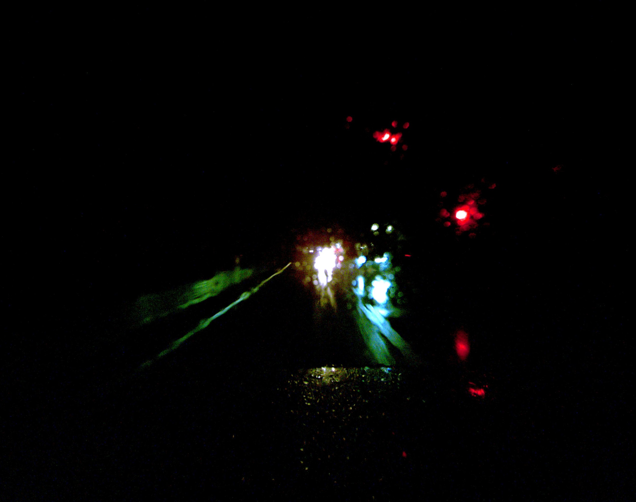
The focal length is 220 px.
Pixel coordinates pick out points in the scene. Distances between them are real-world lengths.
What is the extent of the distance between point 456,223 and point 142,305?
11856mm

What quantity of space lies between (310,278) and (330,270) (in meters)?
4.11

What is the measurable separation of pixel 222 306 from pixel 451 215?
37.2 m

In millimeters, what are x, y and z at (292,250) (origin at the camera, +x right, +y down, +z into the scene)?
(-7361, -792, 60926)

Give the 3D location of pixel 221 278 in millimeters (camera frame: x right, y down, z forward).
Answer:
(-3374, 861, 7739)

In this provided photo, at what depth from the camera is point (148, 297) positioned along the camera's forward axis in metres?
4.24

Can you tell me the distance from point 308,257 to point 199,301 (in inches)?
1235

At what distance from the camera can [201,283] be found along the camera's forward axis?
626 centimetres

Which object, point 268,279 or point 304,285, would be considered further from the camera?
point 268,279

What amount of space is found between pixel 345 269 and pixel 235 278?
44.6 metres

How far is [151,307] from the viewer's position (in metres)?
4.30

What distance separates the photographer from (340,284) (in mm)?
10434

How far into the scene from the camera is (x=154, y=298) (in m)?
4.39

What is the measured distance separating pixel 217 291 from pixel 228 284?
2.92ft

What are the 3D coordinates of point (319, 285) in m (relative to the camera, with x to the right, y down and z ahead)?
(-0.01, 1.45, 10.21)

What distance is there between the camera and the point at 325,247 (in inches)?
1894

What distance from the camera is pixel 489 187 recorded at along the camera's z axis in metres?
10.2

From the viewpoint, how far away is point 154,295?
14.3 feet

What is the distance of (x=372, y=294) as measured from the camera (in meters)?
8.11
